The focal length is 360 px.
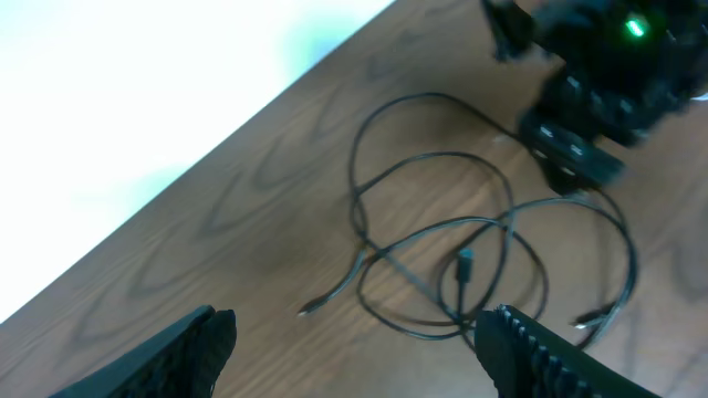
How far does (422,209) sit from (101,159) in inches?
15.42

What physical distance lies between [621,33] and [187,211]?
49.5 cm

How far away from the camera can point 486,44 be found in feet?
1.83

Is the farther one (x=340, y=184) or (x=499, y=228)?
(x=340, y=184)

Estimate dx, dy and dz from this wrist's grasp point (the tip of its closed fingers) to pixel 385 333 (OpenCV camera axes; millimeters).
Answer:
(32, 112, 296)

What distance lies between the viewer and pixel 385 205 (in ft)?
1.51

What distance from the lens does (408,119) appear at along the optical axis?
0.51 metres

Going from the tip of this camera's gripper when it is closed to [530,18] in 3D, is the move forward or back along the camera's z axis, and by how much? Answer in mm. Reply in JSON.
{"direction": "forward", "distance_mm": 145}

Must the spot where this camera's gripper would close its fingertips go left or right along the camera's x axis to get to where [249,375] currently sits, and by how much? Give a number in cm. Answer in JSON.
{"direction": "left", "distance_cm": 11.7}

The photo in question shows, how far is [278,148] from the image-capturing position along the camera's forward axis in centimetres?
52.2

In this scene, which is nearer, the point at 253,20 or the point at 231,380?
the point at 231,380

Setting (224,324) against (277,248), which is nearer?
(224,324)

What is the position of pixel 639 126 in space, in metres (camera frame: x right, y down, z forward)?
(0.152, -0.039, 0.190)

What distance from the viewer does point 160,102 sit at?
1.432ft

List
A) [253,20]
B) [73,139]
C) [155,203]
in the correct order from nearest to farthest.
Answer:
1. [73,139]
2. [253,20]
3. [155,203]

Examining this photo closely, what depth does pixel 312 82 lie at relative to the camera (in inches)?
22.48

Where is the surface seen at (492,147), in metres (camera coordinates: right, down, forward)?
(0.180, -0.069, 0.475)

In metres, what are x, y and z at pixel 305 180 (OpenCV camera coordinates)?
(-0.070, -0.026, 0.492)

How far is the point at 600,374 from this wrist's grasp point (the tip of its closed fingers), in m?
0.06

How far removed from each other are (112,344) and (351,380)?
29.3 cm

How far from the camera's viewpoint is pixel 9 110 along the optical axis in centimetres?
33.6

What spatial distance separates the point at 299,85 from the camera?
22.52 inches

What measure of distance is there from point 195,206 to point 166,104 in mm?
139

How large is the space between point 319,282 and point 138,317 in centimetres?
22.8

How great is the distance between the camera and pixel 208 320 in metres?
0.09

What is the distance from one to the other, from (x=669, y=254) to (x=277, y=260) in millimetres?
444

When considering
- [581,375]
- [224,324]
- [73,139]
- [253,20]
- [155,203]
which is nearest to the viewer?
[581,375]
